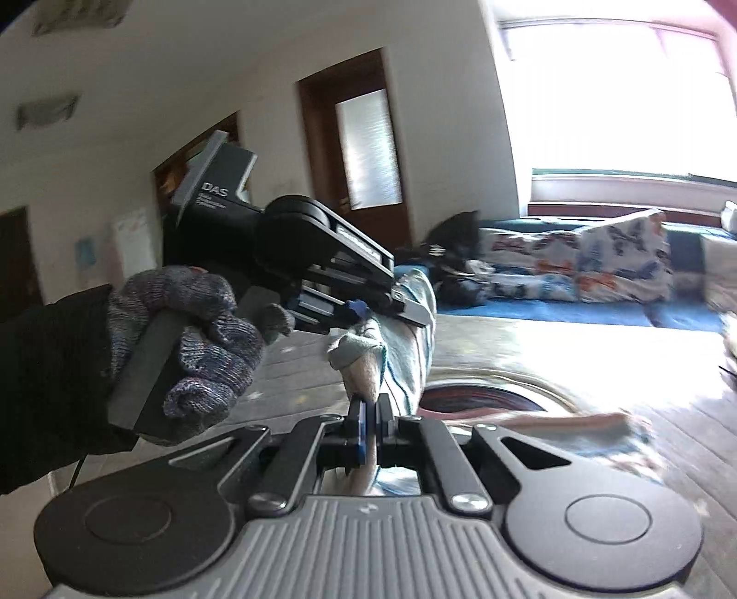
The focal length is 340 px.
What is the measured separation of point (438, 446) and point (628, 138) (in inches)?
118.83

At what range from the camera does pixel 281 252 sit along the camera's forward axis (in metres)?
0.186

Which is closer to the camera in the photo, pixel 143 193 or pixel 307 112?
pixel 307 112

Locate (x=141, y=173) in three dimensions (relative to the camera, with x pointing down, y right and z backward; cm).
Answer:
(-215.4, -337.5, -393.4)

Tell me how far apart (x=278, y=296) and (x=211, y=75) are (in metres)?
3.962

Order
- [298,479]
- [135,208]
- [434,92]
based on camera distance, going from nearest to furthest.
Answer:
[298,479] < [434,92] < [135,208]

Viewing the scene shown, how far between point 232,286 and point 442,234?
1.981 m

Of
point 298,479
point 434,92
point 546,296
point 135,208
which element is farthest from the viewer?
point 135,208

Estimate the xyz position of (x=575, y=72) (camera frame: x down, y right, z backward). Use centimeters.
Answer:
(-196.4, 165.4, -181.2)

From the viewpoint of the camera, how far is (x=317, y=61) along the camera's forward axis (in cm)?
220.2

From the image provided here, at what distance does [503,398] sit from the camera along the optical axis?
384mm

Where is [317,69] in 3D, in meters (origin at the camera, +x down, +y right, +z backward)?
(-2.039, -0.415, -2.234)

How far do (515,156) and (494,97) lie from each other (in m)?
0.404

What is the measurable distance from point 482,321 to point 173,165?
4.844 meters

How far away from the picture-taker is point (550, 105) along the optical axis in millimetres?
2071

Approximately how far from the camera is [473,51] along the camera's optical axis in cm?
162.0

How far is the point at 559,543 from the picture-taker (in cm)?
4.1

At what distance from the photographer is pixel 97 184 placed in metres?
3.378

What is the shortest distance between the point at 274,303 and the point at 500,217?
2.096 m

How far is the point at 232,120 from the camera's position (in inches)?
114.76

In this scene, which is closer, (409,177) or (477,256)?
(477,256)

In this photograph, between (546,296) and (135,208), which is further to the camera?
(135,208)

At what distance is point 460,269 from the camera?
1659 mm
